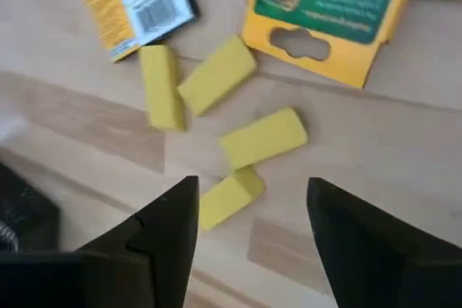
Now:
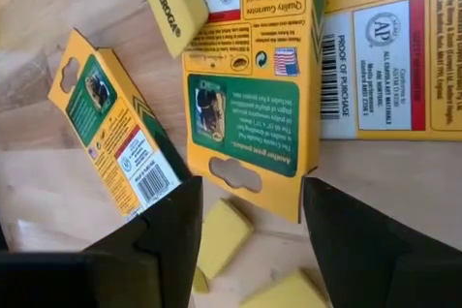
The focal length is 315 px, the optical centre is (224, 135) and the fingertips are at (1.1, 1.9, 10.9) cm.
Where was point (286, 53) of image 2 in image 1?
out of view
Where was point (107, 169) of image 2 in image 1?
out of view
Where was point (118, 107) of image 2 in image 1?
out of view
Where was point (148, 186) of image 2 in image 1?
[150, 16]
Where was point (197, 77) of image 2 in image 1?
out of view
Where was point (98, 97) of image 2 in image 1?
out of view
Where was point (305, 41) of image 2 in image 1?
out of view
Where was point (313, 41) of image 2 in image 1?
out of view
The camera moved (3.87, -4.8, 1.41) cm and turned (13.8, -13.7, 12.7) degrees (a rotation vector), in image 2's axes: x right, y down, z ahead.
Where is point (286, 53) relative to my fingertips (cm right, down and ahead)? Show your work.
Same point in image 1: out of view, so can't triangulate
Estimated depth ~ 10.1 cm
Right of the camera = (x - centre x) * depth / focal length = (286 - 224) * 10.1 / 315 = 2.0 cm
Down from the camera = (y - centre y) * depth / focal length = (53 - 135) * 10.1 / 315 = -2.6 cm
Offset = (right, down, depth) - fingertips = (2.0, -2.6, 10.1) - (1.1, 1.9, 10.9) = (0.9, -4.5, -0.8) cm
If I closed now, would that point be between the fingertips? no
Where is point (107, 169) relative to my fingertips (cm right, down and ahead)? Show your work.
Same point in image 1: out of view, so can't triangulate
Estimated depth ~ 21.2 cm
Right of the camera = (x - centre x) * depth / focal length = (107 - 224) * 21.2 / 315 = -7.9 cm
Down from the camera = (y - centre y) * depth / focal length = (169 - 135) * 21.2 / 315 = 2.3 cm
Offset = (right, down, depth) - fingertips = (-7.9, 2.3, 21.2) - (1.1, 1.9, 10.9) = (-9.0, 0.4, 10.3) cm
If I closed now, would that point be between the fingertips? no
